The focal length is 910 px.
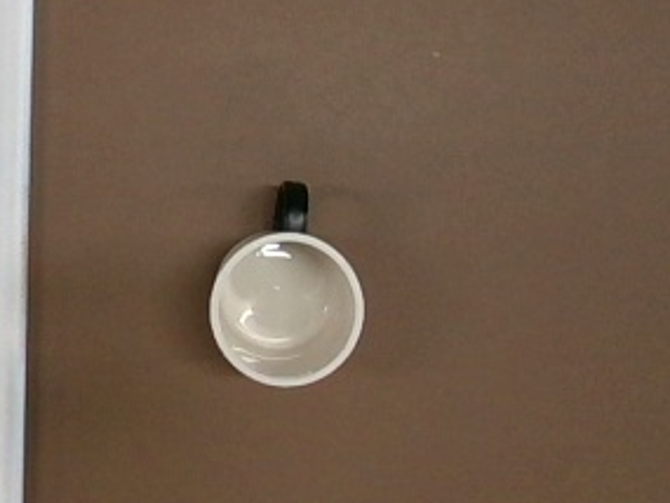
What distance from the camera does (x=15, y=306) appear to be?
2.048 feet

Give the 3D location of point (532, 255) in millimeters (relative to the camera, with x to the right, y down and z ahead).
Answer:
(136, 2, 670)

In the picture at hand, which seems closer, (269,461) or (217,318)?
(217,318)

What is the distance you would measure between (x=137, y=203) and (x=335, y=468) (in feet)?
0.775

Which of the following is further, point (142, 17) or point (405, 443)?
point (405, 443)

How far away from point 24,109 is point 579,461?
0.467 metres

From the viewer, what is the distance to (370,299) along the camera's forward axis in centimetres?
65.9

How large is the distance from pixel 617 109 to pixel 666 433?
0.764 feet

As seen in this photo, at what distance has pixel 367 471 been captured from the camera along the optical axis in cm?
67.0

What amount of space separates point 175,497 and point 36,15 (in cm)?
35.7

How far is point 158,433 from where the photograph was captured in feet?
2.127

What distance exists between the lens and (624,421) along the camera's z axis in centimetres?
69.0

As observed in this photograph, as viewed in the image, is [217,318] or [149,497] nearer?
[217,318]

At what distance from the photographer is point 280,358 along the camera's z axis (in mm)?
639

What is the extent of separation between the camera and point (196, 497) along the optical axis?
0.656 m

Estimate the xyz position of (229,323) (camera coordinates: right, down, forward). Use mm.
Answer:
(-75, 50, 639)

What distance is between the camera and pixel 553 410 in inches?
26.87

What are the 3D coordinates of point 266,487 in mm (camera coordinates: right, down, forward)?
(-51, 169, 662)

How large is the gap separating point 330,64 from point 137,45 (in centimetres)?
13.6

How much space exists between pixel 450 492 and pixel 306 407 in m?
0.119

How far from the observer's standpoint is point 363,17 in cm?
63.8
